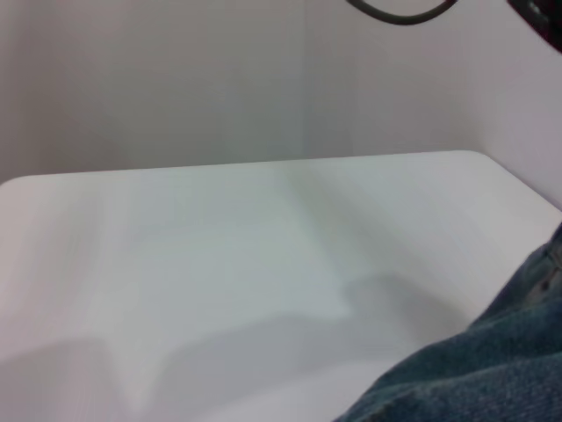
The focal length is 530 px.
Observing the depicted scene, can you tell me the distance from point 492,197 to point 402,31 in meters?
0.39

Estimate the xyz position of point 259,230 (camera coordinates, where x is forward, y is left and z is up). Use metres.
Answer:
(0.494, 0.026, -0.017)

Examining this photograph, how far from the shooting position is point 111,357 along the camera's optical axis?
35.5cm

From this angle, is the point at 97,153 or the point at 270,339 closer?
the point at 270,339

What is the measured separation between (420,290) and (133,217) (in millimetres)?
275

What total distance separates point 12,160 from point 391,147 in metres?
0.99

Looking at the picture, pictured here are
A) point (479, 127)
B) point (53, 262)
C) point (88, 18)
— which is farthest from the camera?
point (88, 18)

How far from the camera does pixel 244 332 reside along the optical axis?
1.234ft

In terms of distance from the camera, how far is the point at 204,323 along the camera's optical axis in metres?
0.38

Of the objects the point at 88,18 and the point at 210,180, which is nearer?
the point at 210,180

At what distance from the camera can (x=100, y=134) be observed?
1355mm

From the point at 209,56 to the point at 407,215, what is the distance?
901 mm

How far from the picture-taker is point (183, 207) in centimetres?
53.1

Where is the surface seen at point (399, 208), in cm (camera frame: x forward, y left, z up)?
(53.4, -11.3, 0.4)

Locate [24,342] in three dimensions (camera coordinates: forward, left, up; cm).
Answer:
(36.6, 17.9, -8.9)

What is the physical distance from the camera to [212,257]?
17.96 inches

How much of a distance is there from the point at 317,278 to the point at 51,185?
0.32 meters

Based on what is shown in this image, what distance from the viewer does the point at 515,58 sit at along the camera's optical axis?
1.941 ft

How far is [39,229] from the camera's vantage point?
493 mm

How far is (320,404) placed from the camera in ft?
1.06

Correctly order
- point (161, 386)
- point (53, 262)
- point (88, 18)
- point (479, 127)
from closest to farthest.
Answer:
point (161, 386) < point (53, 262) < point (479, 127) < point (88, 18)

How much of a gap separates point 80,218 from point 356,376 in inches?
12.27

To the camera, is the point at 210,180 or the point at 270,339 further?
the point at 210,180
